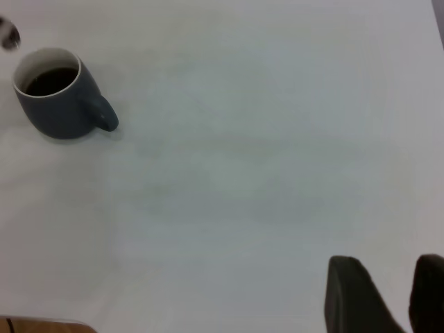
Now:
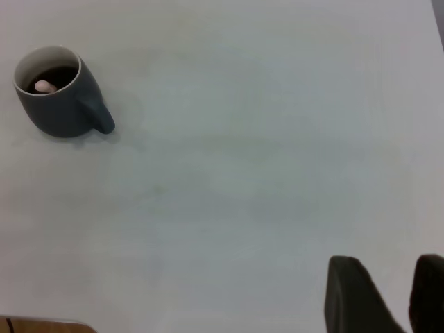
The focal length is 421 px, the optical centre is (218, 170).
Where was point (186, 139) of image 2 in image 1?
[186, 139]
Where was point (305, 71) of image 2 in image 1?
[305, 70]
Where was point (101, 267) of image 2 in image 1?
[102, 267]
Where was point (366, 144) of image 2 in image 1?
[366, 144]
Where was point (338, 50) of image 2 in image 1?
[338, 49]
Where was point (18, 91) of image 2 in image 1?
[17, 92]
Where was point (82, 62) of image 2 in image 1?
[82, 64]
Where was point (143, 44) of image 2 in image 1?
[143, 44]
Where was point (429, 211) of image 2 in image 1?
[429, 211]
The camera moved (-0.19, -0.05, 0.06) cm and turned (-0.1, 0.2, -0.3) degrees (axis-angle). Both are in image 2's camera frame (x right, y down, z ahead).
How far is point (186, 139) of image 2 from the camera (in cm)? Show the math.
Same point in image 1: (186, 139)
Lens distortion: small
Without the rotation = (186, 139) rotated by (0.1, -0.2, 0.3) degrees = (185, 138)
Shift in x = 185 − 186 = -1 px, too small to triangulate
Depth by eye ≈ 56.7 cm
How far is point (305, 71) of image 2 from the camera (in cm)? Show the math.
Same point in image 1: (305, 70)
Lens distortion: small
Without the rotation = (305, 70) rotated by (0.1, -0.2, 0.3) degrees = (304, 70)
Shift in x = 304 − 305 = -1 px, too small to triangulate
Depth by eye ≈ 62.6 cm
